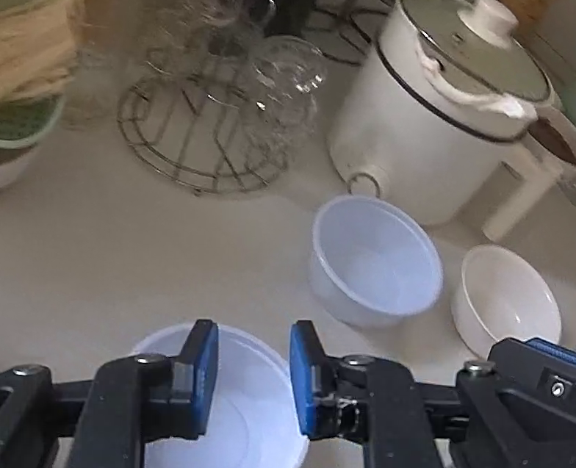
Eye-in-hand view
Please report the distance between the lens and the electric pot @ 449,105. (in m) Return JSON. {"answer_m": 0.448}
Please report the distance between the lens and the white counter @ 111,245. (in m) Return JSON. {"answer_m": 0.416}
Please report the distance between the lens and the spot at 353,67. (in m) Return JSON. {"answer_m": 0.737}
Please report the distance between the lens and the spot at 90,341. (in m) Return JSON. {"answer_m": 0.360}
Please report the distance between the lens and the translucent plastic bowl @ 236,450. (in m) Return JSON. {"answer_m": 0.351}
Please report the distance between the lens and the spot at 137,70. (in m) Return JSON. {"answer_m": 0.470}
